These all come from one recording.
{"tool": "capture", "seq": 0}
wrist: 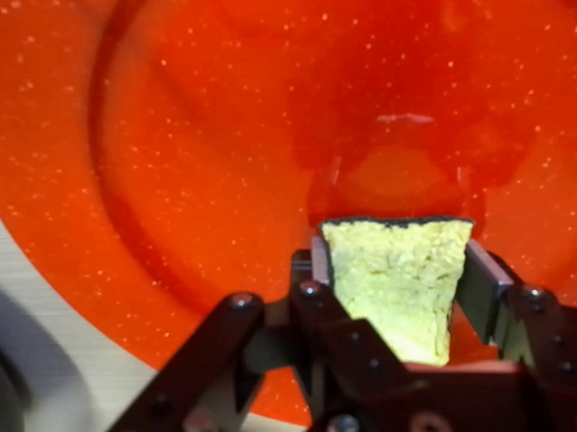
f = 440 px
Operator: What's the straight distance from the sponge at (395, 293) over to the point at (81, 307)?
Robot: Just about 5.2 inches.
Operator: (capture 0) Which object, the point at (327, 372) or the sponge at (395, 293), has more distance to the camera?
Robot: That would be the sponge at (395, 293).
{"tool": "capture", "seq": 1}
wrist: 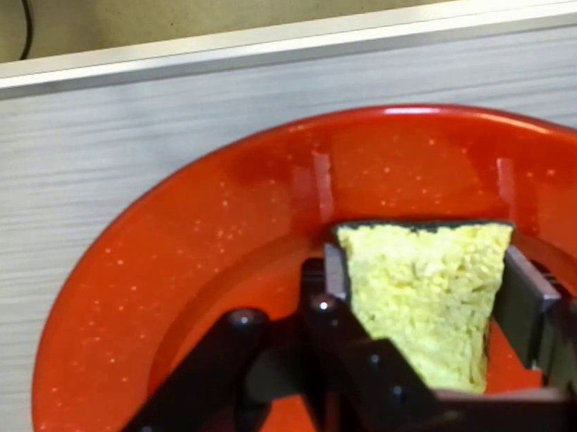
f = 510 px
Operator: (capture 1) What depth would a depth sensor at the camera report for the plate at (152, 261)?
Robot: 6.5 inches.
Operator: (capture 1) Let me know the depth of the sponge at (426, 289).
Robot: 5.9 inches or so.
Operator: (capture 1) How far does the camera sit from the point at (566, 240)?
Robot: The point at (566, 240) sits about 6.1 inches away.
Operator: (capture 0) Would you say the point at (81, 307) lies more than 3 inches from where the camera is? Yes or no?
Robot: Yes.
